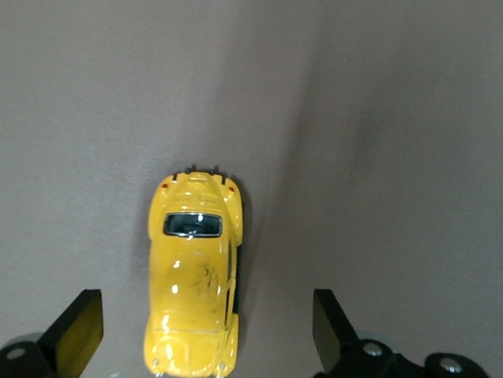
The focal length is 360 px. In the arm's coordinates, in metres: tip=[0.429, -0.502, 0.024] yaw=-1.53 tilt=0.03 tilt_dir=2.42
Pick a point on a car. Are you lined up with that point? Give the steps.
Car: at (193, 277)
Spot straight below the gripper: (208, 295)
Error right in the image: about -0.007 m
Error up in the image: about 0.009 m
Image right, in the arm's axes = (cos(yaw), sin(yaw)) = (cos(-1.53), sin(-1.53)) = (0.041, -0.999)
Image up, in the arm's axes = (-sin(yaw), cos(yaw)) = (0.999, 0.041)
Move = error right * image right + error up * image up = -0.007 * (0.041, -0.999) + 0.009 * (0.999, 0.041) = (0.009, 0.007) m
Target = tip + move = (0.429, -0.502) + (0.009, 0.007) = (0.438, -0.495) m
Distance to move = sqrt(0.009^2 + 0.007^2) = 0.011 m
Lined up (within 0.02 m)? 0.011 < 0.02, so yes
